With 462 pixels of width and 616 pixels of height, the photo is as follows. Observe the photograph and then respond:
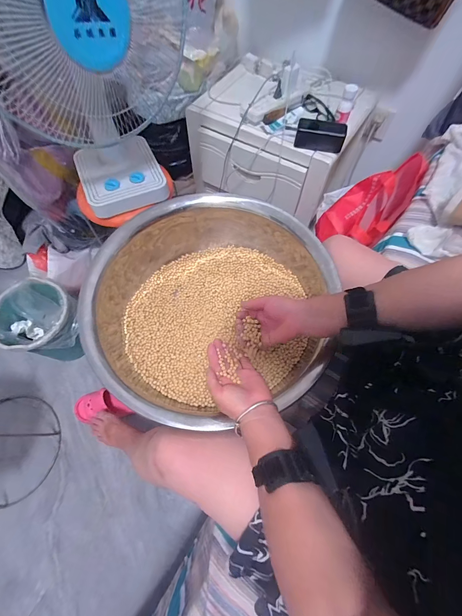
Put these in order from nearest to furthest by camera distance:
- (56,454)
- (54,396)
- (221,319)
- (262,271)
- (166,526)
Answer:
(221,319)
(262,271)
(166,526)
(56,454)
(54,396)

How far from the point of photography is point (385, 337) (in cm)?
32.1

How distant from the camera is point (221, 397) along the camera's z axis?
36.0cm

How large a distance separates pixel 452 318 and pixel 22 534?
4.085 feet

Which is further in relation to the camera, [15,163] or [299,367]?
[15,163]

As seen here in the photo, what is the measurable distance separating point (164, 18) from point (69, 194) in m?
0.633

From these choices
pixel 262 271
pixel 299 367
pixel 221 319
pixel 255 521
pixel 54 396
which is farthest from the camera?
pixel 54 396

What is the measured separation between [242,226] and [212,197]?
9.7 cm

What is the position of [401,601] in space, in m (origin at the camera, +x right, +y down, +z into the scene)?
(0.148, 0.256, 0.205)

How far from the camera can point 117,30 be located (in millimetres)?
483

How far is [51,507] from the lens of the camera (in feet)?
2.606

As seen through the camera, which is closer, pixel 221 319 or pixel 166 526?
pixel 221 319

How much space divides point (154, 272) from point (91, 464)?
2.366 ft

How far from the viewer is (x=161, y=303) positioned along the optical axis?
0.589 metres

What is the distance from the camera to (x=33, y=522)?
767 mm

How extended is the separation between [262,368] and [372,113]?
3.211 feet

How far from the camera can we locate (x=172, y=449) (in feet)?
1.191

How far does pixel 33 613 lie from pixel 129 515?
1.085 ft

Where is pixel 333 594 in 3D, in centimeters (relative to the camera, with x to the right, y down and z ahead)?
(8.5, 23.6, 19.3)

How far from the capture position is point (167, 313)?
22.66 inches

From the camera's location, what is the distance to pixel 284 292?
56.2 cm

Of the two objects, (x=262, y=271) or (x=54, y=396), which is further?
(x=54, y=396)

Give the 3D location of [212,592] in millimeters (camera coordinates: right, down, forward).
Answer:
(-25, 393, 321)
